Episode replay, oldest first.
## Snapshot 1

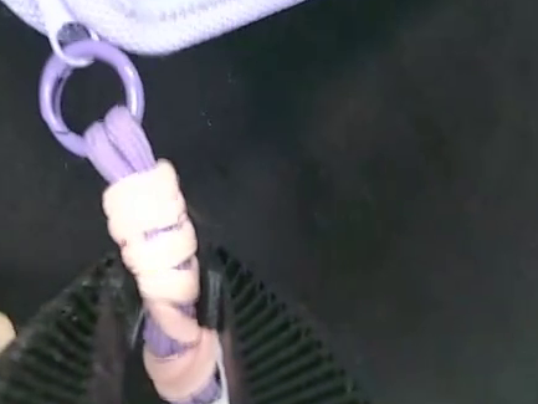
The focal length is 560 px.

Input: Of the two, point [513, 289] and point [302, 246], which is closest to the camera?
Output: point [302, 246]
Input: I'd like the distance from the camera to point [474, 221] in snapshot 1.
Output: 27.4cm
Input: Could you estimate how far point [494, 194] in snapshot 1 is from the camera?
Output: 27.3cm
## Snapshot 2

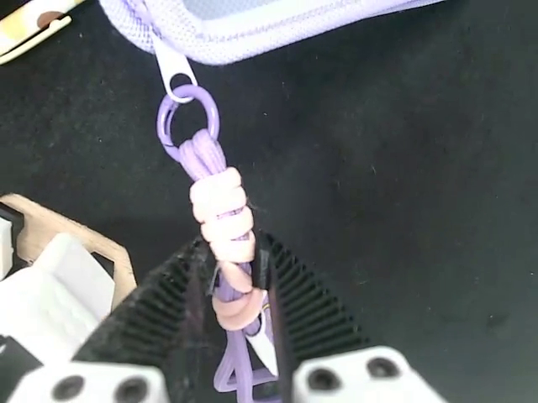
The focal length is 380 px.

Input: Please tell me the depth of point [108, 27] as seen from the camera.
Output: 18.6cm
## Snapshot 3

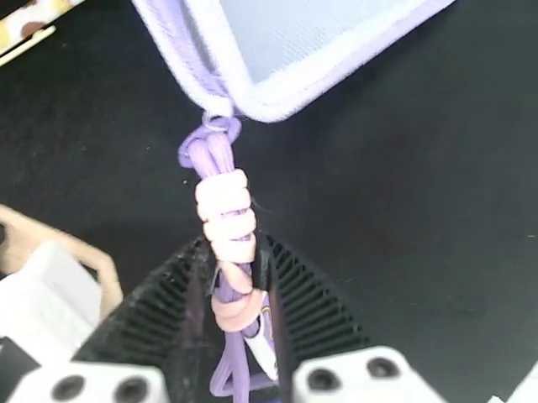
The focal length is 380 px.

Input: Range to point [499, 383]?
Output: 34.6cm
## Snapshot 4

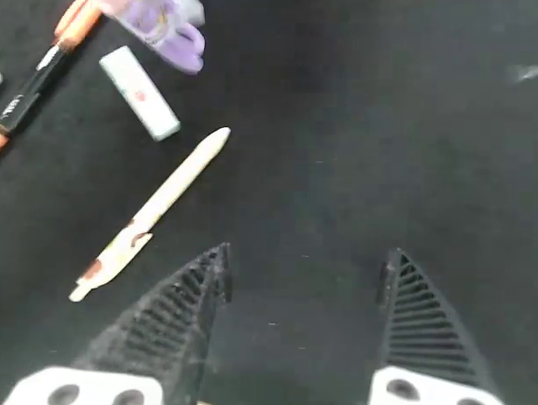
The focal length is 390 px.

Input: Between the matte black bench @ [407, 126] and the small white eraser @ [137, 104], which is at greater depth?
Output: the matte black bench
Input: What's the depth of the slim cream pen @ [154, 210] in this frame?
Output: 25.6cm
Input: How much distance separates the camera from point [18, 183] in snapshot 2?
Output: 19.7cm
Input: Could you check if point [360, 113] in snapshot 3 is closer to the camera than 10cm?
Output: no
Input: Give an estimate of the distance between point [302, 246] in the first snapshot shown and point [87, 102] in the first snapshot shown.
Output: 10.9cm
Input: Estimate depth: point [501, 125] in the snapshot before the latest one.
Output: 27.2cm
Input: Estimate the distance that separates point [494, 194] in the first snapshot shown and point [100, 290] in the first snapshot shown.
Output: 21.3cm
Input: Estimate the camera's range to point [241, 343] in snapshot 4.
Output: 25.8cm
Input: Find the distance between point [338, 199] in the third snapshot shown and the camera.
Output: 25.1cm
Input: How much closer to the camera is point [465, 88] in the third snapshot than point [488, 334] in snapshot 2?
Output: 4.7cm
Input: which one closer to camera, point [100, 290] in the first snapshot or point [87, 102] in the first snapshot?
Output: point [100, 290] in the first snapshot
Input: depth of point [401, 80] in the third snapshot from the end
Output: 22.8cm
